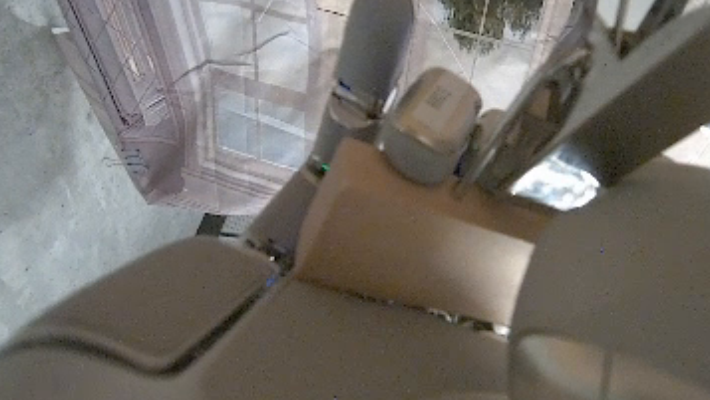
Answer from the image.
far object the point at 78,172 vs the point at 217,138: The point at 78,172
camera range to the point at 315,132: 0.800 meters
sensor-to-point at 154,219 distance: 1.449 meters
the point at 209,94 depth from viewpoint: 0.855 meters
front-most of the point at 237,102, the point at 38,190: The point at 237,102
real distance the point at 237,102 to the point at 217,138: 0.089 meters
